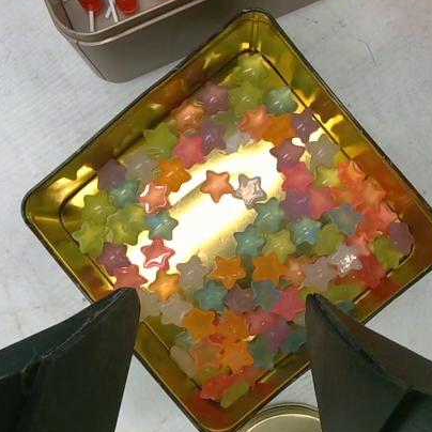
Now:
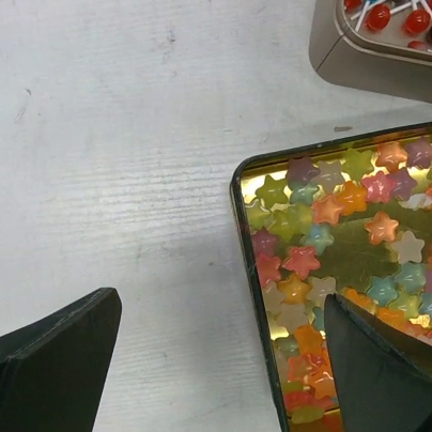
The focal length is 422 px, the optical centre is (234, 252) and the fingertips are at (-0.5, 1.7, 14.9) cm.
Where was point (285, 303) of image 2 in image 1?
[160, 302]
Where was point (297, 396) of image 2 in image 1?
[214, 381]
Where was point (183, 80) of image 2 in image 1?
out of view
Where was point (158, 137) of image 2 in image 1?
out of view
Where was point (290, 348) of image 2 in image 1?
[188, 340]
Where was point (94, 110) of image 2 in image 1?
out of view
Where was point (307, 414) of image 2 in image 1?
[232, 394]
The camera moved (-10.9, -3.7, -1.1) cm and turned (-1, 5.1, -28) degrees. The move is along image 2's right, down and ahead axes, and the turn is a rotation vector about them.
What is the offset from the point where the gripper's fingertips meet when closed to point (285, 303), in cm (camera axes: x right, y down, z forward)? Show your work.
Match in image 1: (160, 302)
Lens distortion: small
Without the rotation = (160, 302) rotated by (1, -5.1, 28) degrees = (109, 245)
Parallax in x = 109 - 285 = -176 px
Pixels from centre = 109 - 234 = -125 px
Depth = (focal length * move right - pixels from centre * move ahead) / parallax = (422 * (-10.9) - (-125) * (-1.1)) / (-176) = (-4599.8 - 137.5) / (-176) = -4737.3 / (-176) = 26.9 cm
Right of the camera = (x - centre x) * depth / focal length = (285 - 234) * 26.9 / 422 = 3.3 cm
Down from the camera = (y - centre y) * depth / focal length = (303 - 252) * 26.9 / 422 = 3.3 cm
From the fingertips = (right, down, depth) - fingertips = (3.3, 3.3, 26.9) - (-0.5, 1.7, 14.9) = (3.8, 1.6, 12.0) cm
Between the fingers? no
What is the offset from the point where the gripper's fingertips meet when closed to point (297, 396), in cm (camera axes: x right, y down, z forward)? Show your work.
Match in image 1: (214, 381)
Lens distortion: small
Without the rotation = (214, 381) rotated by (1, -5.1, 28) degrees = (120, 341)
Parallax in x = 120 - 297 = -177 px
Pixels from centre = 120 - 234 = -114 px
Depth = (focal length * move right - pixels from centre * move ahead) / parallax = (422 * (-10.9) - (-114) * (-1.1)) / (-177) = (-4599.8 - 125.4) / (-177) = -4725.2 / (-177) = 26.7 cm
Right of the camera = (x - centre x) * depth / focal length = (297 - 234) * 26.7 / 422 = 4.0 cm
Down from the camera = (y - centre y) * depth / focal length = (396 - 252) * 26.7 / 422 = 9.1 cm
From the fingertips = (right, down, depth) - fingertips = (4.0, 9.1, 26.7) - (-0.5, 1.7, 14.9) = (4.5, 7.4, 11.8) cm
Between the fingers? no
